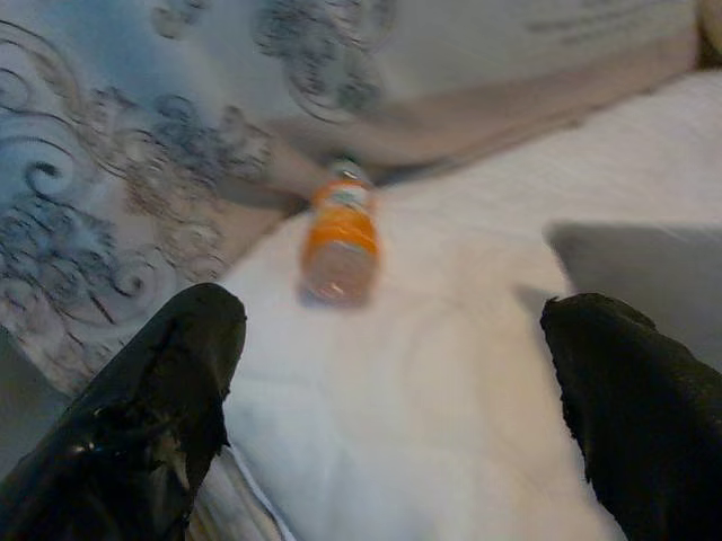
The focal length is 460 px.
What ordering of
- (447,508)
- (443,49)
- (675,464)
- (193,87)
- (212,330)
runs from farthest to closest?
(443,49) > (193,87) > (447,508) > (212,330) > (675,464)

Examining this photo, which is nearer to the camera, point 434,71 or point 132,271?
point 132,271

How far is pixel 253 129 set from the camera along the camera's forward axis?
0.362 metres

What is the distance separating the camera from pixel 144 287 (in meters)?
0.297

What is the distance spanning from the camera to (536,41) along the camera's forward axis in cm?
54.8

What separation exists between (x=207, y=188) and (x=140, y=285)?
9.2 centimetres

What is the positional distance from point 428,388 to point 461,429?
0.109 ft

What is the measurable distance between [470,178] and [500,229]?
8.9cm

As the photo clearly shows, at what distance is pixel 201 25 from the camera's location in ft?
0.998

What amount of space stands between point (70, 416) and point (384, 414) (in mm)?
241

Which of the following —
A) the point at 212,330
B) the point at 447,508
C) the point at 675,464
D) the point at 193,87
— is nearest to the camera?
the point at 675,464

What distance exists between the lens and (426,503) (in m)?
0.254

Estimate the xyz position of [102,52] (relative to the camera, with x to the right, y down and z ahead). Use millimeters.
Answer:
(-149, -129, 274)

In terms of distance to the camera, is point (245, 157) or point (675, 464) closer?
point (675, 464)

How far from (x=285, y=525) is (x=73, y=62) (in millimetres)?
294

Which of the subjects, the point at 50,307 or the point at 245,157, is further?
the point at 245,157

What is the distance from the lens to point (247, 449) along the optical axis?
0.286 meters

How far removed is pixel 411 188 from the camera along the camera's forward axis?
18.70 inches

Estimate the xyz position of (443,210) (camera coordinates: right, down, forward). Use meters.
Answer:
(0.086, -0.058, 0.451)

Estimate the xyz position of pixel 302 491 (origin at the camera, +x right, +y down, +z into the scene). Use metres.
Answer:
(-0.030, 0.128, 0.267)

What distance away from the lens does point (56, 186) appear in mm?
254

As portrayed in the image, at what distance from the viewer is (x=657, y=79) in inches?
31.18

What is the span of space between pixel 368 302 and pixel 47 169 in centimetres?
21.7
